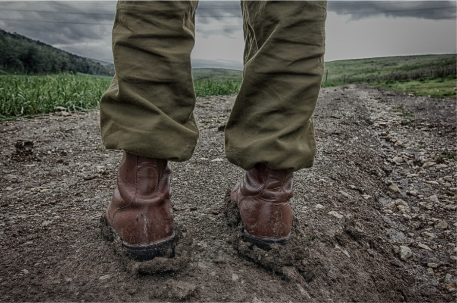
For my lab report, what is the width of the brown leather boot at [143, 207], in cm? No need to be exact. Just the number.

10

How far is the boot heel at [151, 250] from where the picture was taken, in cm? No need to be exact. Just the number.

56

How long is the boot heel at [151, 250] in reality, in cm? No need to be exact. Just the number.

7

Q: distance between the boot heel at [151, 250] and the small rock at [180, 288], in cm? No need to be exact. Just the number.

8

